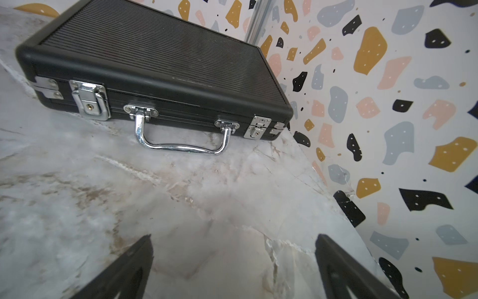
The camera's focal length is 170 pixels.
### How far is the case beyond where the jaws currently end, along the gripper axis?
131mm.

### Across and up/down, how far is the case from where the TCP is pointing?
124mm left / 86mm up.

